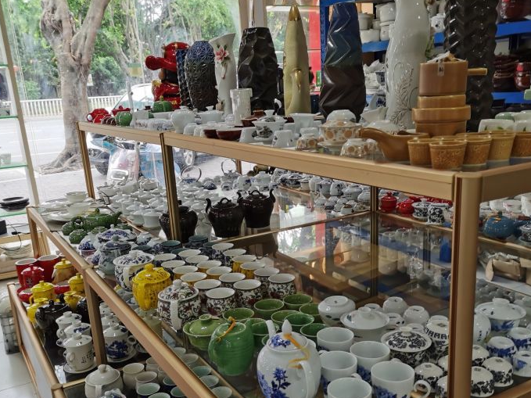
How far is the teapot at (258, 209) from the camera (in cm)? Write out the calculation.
Endpoints: (256, 189), (256, 229)
Real size: about 15.6 cm
Size in the image = 229 - 189 = 40 px
Focal length: about 570 px
Depth = focal length * real size / size in the image = 570 * 15.6 / 40 = 222.3 cm
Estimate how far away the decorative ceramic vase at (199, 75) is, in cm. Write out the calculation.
Endpoints: (198, 40), (204, 110)
Real size: about 31.9 cm
Size in the image = sqrt((204 - 198)^2 + (110 - 40)^2) = 70 px
Depth = focal length * real size / size in the image = 570 * 31.9 / 70 = 259.8 cm
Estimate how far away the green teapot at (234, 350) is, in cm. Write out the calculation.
Endpoints: (230, 317), (230, 376)
Real size: about 12.0 cm
Size in the image = 376 - 317 = 59 px
Depth = focal length * real size / size in the image = 570 * 12.0 / 59 = 115.9 cm
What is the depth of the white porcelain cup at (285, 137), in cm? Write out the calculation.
Endpoints: (273, 138), (295, 138)
Real size: about 5.7 cm
Size in the image = 295 - 273 = 22 px
Depth = focal length * real size / size in the image = 570 * 5.7 / 22 = 147.7 cm
